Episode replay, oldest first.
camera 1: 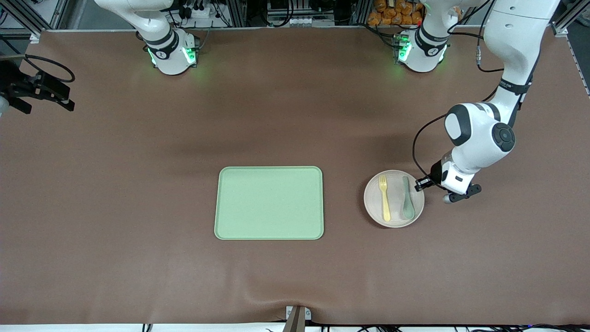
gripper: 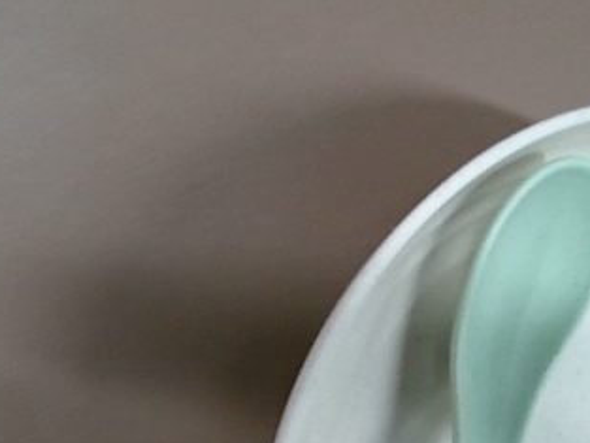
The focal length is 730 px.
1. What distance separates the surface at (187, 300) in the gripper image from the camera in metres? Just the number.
0.207
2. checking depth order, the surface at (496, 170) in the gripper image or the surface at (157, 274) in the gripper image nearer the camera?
surface at (496, 170) in the gripper image
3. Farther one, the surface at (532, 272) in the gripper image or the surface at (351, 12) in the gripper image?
surface at (351, 12) in the gripper image
